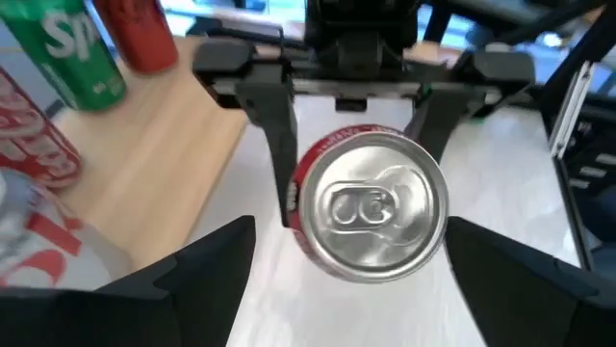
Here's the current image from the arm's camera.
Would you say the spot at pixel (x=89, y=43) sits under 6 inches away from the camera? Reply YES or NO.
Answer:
NO.
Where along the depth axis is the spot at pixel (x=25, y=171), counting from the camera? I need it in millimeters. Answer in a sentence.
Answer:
Seen from the camera, the spot at pixel (x=25, y=171) lies at a depth of 235 millimeters.
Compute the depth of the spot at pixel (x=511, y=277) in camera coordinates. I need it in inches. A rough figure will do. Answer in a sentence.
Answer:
The camera sees the spot at pixel (x=511, y=277) at a depth of 3 inches.
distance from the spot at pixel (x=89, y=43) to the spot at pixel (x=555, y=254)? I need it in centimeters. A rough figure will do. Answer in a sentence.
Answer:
The vector from the spot at pixel (x=89, y=43) to the spot at pixel (x=555, y=254) has a length of 61 centimeters.
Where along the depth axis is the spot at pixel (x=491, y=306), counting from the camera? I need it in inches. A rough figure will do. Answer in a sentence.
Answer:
The camera is separated from the spot at pixel (x=491, y=306) by 3 inches.
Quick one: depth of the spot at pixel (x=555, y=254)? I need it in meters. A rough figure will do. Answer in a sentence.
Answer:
The range from the camera to the spot at pixel (x=555, y=254) is 0.43 meters.
